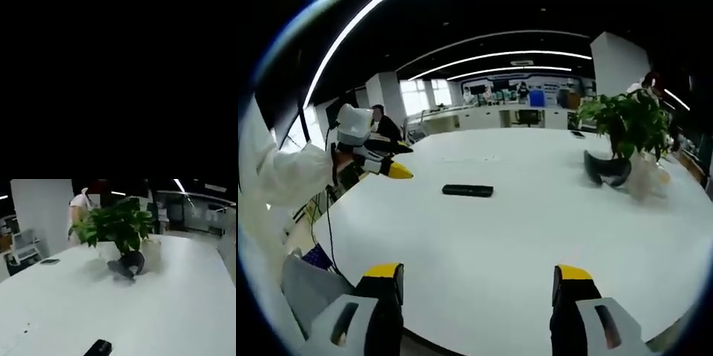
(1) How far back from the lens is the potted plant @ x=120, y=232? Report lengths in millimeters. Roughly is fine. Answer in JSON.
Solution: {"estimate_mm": 622}
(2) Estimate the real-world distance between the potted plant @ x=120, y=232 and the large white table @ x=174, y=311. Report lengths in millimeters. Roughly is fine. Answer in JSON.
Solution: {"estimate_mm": 371}
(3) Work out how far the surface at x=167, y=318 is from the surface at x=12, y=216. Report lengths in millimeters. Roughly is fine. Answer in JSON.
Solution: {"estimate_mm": 5394}
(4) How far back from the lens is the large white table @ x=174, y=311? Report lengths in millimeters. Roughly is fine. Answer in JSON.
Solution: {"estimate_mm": 404}
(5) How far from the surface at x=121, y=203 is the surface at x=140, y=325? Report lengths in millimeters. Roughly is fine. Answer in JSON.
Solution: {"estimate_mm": 525}
